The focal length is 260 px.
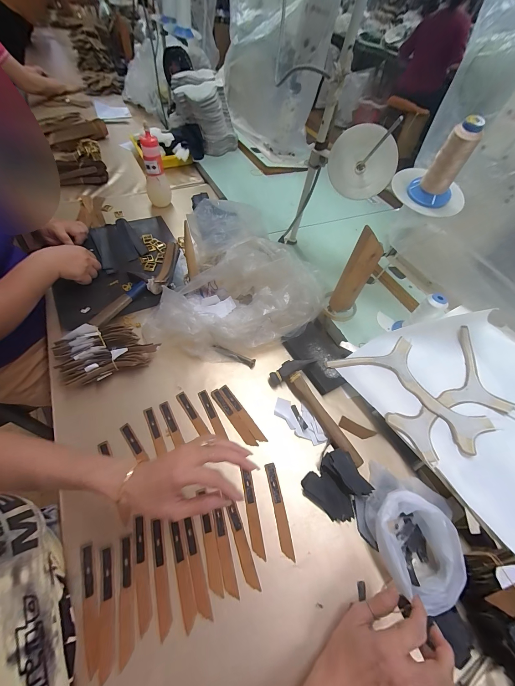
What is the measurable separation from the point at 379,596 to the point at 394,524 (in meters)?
0.109

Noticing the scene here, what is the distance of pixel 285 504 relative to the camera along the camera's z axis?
1.342ft

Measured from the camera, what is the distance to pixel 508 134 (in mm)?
451

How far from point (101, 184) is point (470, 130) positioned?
95.2 cm

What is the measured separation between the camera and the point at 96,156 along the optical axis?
34.55 inches

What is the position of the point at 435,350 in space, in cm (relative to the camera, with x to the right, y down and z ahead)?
(35.8, 1.6, 52.8)

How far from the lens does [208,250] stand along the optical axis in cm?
61.7

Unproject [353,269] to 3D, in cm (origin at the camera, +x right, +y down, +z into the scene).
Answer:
(18.4, -14.0, 50.2)

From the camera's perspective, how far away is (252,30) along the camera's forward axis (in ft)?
2.647

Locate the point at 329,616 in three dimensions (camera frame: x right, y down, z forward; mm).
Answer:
(93, 354, 340)

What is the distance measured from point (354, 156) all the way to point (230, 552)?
68.6 cm

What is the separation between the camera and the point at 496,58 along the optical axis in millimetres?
462

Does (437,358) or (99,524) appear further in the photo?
(437,358)

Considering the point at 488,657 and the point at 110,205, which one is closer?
the point at 488,657

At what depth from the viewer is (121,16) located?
1366 millimetres

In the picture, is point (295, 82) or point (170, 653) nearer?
point (170, 653)

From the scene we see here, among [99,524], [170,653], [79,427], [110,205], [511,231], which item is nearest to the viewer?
[170,653]

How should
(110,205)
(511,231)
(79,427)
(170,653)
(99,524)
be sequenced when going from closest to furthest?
(170,653)
(99,524)
(79,427)
(511,231)
(110,205)

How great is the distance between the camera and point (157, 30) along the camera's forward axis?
92.6 centimetres

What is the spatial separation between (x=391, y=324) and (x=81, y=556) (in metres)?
0.670

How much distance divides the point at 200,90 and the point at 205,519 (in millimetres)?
1134

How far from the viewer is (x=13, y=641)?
18.5 cm

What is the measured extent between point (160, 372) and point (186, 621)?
35.8 centimetres
